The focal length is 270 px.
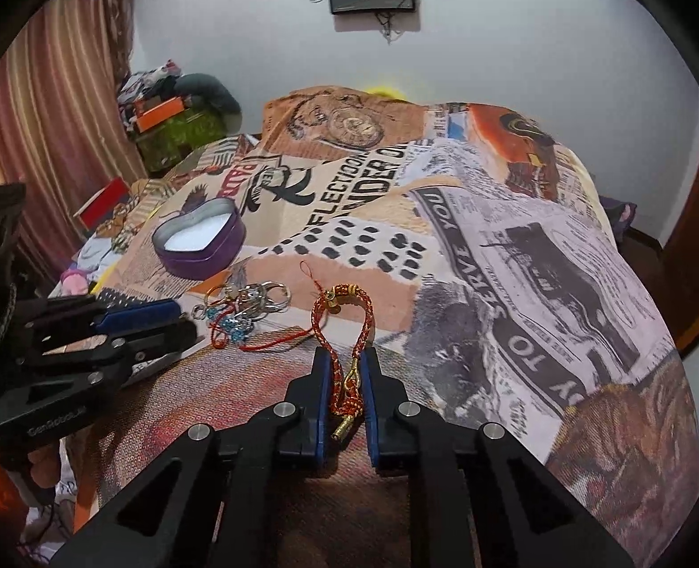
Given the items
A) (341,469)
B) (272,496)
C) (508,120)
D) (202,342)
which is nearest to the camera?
(272,496)

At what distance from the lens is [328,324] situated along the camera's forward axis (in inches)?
5.68

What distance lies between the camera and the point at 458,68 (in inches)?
36.48

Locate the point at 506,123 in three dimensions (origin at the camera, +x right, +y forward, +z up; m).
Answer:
(0.391, 0.514, 0.398)

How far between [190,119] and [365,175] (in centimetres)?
152.2

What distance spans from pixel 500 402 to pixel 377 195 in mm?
231

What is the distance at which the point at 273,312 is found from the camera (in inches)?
6.02

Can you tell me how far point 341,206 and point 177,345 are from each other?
0.209 metres

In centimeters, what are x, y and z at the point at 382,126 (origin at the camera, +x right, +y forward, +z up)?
(8.1, 57.3, 37.1)

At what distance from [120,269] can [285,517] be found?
341mm

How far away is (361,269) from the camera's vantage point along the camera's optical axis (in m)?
0.169

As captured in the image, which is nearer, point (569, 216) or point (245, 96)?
point (569, 216)

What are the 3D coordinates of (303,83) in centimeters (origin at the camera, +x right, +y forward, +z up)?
(-24.2, 119.8, 110.0)

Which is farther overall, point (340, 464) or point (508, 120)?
point (508, 120)

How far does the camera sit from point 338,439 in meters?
0.091

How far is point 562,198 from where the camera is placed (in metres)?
0.357

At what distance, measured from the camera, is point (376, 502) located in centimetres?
6.7

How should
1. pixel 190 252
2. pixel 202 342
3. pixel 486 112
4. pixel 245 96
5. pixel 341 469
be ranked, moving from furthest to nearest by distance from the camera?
pixel 245 96 > pixel 486 112 > pixel 190 252 > pixel 202 342 > pixel 341 469

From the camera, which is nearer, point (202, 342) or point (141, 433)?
point (141, 433)

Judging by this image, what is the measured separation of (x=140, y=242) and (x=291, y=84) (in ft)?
4.638

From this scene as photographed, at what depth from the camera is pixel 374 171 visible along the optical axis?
326 millimetres

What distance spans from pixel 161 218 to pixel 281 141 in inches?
13.20

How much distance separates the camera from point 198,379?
11.7cm
